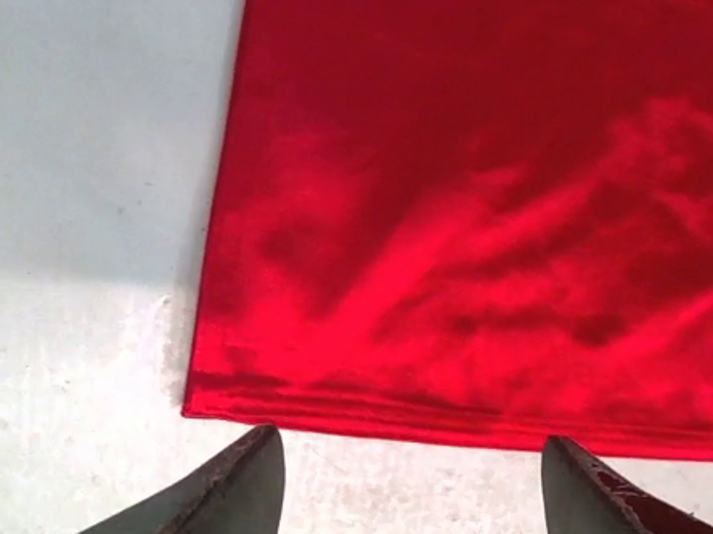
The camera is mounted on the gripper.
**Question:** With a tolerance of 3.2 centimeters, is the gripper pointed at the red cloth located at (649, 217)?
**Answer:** nope

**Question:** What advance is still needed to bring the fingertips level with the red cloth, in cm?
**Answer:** 8.0 centimeters

